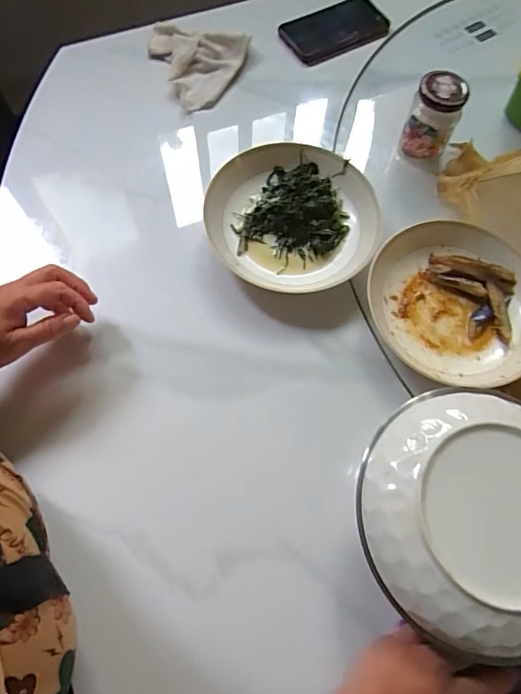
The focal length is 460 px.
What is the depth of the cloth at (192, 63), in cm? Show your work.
Edges: (147, 52), (249, 52)
Actual span ≈ 14.0 cm
Span in pixels = 249 - 147 = 102 px
Depth = focal length · actual span / span in pixels = 460 · 14.0 / 102 = 63.1 cm
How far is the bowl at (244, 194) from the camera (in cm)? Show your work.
Edges: (203, 217), (380, 217)
Actual span ≈ 20.8 cm
Span in pixels = 380 - 203 = 177 px
Depth = focal length · actual span / span in pixels = 460 · 20.8 / 177 = 54.1 cm
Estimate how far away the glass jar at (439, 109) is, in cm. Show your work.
Edges: (451, 71), (417, 160)
Actual span ≈ 11.8 cm
Span in pixels = √((451 - 417)² + (160 - 71)²) = 95 px
Depth = focal length · actual span / span in pixels = 460 · 11.8 / 95 = 57.1 cm
